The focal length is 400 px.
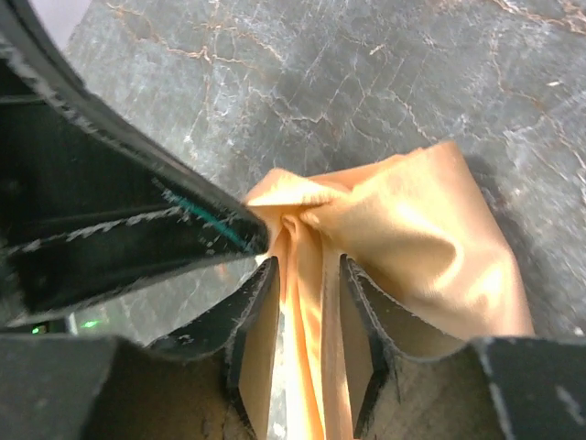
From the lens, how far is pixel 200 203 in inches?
5.33

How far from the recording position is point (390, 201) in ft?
0.431

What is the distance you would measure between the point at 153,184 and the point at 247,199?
0.117ft

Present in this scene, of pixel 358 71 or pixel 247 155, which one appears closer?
pixel 358 71

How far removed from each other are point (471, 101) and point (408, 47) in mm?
36

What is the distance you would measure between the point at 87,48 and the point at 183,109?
6.44 inches

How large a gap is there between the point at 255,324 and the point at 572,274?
99 mm

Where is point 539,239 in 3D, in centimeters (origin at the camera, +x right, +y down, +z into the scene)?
(7.9, 0.6, 12.3)

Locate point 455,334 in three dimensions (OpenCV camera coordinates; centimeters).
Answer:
(5.4, 3.8, 12.8)

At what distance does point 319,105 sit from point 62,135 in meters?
0.108

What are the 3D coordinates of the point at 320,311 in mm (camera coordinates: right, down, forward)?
(11, 36, 157)

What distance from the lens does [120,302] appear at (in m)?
0.279

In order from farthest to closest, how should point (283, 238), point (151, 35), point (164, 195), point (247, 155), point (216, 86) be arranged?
point (151, 35) > point (216, 86) > point (247, 155) > point (283, 238) > point (164, 195)

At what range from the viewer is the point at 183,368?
4.5cm

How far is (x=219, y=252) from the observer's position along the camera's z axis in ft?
0.479

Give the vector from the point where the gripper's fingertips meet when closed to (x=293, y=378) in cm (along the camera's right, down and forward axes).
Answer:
(-0.6, 4.9, 1.7)

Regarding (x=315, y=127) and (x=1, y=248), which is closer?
(x=1, y=248)

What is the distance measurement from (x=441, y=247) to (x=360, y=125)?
6.8 cm

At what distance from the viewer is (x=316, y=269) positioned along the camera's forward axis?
0.516 ft

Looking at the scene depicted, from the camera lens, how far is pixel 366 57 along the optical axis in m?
0.169

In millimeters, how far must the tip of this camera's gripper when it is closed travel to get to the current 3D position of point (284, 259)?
15

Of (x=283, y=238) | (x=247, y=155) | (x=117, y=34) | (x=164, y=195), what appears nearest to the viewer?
(x=164, y=195)

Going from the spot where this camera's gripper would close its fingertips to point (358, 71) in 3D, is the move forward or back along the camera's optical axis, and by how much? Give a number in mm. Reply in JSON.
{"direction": "forward", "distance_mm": 22}

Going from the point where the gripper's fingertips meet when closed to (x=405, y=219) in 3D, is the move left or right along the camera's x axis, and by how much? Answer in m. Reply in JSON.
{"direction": "right", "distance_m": 0.031}

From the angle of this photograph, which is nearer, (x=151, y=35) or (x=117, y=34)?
(x=151, y=35)

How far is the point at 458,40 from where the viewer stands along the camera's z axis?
0.144 m

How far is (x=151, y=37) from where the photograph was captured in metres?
0.280
